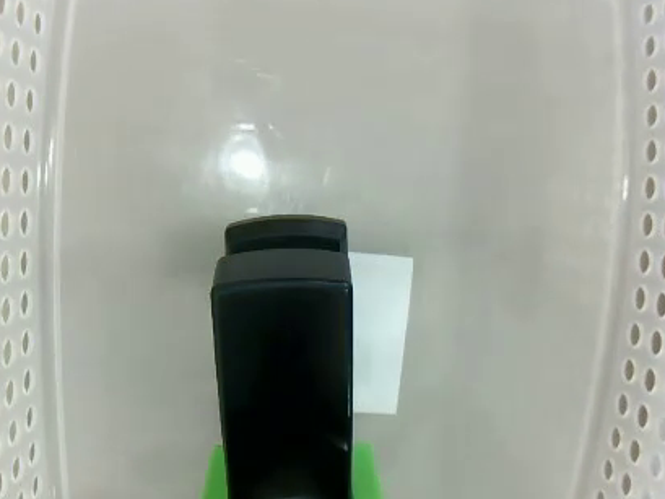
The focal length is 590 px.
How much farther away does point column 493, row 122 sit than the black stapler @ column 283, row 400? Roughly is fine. Just about 7 cm.
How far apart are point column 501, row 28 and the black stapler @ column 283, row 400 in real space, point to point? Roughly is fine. I'd say 14 cm.
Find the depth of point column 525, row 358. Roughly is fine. 19 cm or so.
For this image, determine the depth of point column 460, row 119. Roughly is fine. I'd estimate 18 cm.
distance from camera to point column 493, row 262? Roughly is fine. Maybe 18 cm.
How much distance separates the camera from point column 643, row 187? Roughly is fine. The depth is 18 cm.
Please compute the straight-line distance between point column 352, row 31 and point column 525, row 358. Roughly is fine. Close to 12 cm.
